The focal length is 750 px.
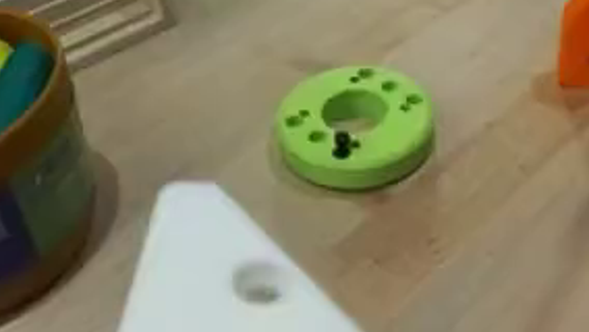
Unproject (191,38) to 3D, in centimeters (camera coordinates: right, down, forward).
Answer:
(-7.1, -9.0, 53.1)

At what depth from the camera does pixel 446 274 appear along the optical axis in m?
0.358

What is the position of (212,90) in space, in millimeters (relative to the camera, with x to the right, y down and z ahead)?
(-51, -49, 484)

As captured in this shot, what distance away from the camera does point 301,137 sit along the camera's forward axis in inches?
16.18

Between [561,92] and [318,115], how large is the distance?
5.88 inches

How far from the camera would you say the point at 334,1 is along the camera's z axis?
0.545m

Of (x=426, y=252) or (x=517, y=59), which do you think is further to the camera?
(x=517, y=59)

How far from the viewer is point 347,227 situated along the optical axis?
38.7 cm

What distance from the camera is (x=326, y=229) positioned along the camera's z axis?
38.8 cm

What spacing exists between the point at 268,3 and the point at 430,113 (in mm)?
192

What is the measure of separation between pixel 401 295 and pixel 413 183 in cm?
7.3

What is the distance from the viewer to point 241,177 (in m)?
0.424

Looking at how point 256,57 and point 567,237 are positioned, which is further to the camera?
point 256,57

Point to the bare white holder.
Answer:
(245,310)

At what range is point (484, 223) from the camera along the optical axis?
377mm

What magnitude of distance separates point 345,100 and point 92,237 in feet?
0.512

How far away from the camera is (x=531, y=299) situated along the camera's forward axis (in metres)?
0.342
